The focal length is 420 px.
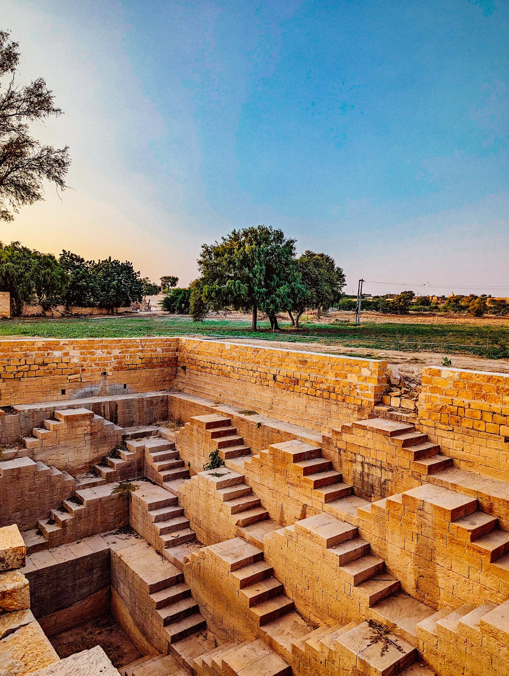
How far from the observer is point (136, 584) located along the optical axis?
7160mm

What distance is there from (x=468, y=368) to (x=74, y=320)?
2995cm

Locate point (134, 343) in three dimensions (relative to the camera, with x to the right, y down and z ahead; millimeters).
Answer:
(-3222, 146, 11180)

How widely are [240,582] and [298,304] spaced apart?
2372 cm

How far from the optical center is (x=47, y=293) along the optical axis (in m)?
38.0

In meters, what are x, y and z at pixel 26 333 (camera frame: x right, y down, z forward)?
(-9.35, -0.19, 17.09)

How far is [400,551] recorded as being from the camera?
510 cm

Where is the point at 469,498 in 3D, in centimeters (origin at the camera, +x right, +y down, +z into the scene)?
(256, 191, 497)

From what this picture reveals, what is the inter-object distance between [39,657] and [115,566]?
5896 millimetres

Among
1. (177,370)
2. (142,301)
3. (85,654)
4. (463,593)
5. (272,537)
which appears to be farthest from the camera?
(142,301)

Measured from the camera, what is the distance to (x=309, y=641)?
472 cm

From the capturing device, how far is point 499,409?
5348mm

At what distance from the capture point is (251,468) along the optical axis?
7523 millimetres

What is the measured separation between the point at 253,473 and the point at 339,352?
556 centimetres

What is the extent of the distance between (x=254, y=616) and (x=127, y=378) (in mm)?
7129

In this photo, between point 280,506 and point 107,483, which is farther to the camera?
point 107,483

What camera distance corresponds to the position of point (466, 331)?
2041 cm

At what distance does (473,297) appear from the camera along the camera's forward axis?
43.3 m

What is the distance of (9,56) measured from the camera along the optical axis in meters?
15.3

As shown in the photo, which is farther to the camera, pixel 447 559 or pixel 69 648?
pixel 69 648

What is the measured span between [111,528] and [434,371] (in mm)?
7110

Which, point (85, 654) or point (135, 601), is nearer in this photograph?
point (85, 654)

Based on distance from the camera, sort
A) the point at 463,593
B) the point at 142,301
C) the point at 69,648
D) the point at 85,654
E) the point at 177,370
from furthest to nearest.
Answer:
the point at 142,301
the point at 177,370
the point at 69,648
the point at 463,593
the point at 85,654
